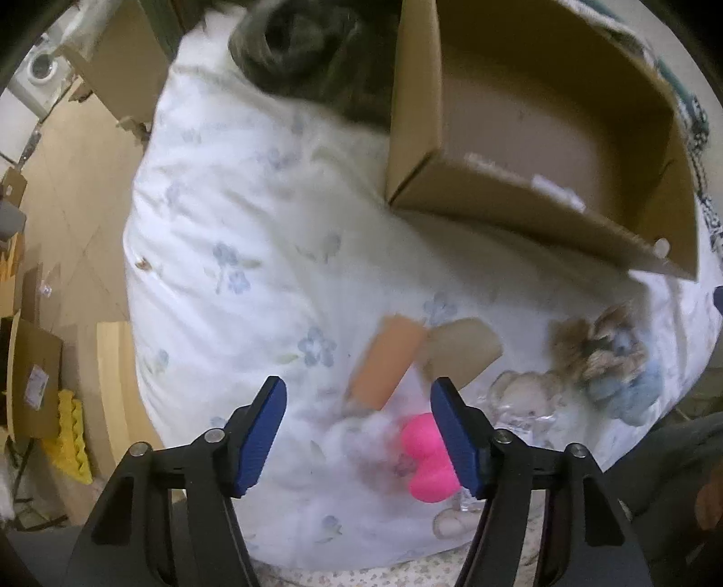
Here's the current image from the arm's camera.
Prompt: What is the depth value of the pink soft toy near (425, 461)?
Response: Estimated at 12 cm.

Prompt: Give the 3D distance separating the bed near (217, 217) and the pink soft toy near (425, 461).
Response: That's roughly 18 cm.

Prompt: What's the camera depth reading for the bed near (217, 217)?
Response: The camera is 15 cm from the bed near (217, 217).

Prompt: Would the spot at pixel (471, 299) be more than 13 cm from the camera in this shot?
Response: Yes

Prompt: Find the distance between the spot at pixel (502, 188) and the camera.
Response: The depth is 9 cm.

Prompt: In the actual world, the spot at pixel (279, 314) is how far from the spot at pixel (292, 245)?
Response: Around 4 cm.

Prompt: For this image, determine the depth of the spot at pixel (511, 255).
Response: Looks like 17 cm.

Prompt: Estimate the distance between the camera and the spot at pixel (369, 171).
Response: Roughly 16 cm from the viewpoint.

